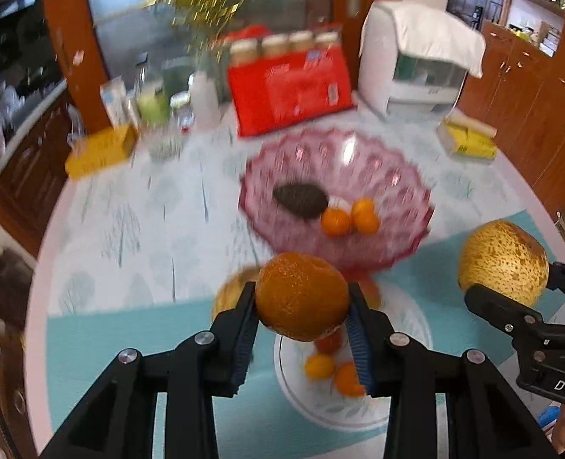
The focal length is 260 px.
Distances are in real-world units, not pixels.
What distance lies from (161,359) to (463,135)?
2.090 feet

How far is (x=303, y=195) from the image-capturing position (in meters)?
0.355

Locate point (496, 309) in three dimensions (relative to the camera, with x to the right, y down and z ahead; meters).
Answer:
(0.119, 0.046, 0.105)

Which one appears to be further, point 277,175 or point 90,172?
point 90,172

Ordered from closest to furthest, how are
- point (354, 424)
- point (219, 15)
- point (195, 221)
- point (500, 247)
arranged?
point (500, 247), point (354, 424), point (195, 221), point (219, 15)

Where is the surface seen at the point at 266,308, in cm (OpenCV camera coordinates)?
(-0.6, 2.9, 9.3)

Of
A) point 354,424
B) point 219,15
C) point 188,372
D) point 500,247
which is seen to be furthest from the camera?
point 219,15

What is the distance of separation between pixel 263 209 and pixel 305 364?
208 millimetres

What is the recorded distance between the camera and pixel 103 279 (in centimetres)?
34.7

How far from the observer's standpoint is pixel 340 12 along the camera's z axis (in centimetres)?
47.6

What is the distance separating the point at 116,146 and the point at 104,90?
0.181m

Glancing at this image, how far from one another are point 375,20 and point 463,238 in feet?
1.604

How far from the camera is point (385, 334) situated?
0.076m

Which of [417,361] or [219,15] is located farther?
[219,15]

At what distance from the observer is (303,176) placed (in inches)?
16.94

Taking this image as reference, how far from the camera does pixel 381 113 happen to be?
54.8cm

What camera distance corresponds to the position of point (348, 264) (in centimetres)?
28.8

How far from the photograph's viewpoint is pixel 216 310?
0.964 feet

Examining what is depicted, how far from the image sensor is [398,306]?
12.39 inches

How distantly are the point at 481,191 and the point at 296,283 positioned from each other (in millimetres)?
539

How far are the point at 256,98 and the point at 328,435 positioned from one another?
0.549 metres

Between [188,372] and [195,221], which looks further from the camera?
[195,221]

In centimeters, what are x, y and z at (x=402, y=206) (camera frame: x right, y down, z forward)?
(17.9, -3.5, 36.3)
